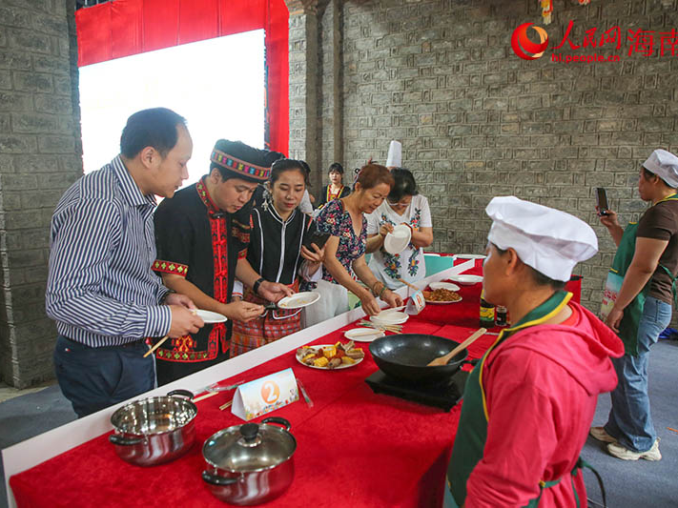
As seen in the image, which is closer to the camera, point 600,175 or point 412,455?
point 412,455

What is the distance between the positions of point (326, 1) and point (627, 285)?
5269 mm

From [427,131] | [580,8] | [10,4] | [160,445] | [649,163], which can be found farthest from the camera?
[427,131]

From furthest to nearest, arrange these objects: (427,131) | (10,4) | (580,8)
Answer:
(427,131) → (580,8) → (10,4)

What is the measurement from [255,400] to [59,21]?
3.43m

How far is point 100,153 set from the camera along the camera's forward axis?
8445mm

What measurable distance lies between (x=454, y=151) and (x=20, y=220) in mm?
4523

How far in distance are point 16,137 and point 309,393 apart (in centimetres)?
307

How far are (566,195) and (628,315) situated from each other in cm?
295

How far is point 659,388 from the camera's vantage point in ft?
11.8

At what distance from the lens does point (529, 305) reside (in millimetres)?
1038

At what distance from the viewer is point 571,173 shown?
17.0 ft

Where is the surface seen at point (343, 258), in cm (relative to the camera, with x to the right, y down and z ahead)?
(3, 3, 273)

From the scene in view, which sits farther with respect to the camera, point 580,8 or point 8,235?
point 580,8

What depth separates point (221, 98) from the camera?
21.8 feet

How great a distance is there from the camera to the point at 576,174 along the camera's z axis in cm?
516

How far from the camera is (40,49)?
332 centimetres

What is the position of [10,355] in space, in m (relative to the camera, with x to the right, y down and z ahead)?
(-2.42, 0.75, 3.41)

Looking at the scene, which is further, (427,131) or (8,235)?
(427,131)

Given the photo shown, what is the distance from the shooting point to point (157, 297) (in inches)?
67.9

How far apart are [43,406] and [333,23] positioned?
5363mm

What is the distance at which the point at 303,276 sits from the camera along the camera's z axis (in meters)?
2.50

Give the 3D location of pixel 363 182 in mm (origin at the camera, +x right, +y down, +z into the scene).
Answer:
(138, -402, 2649)
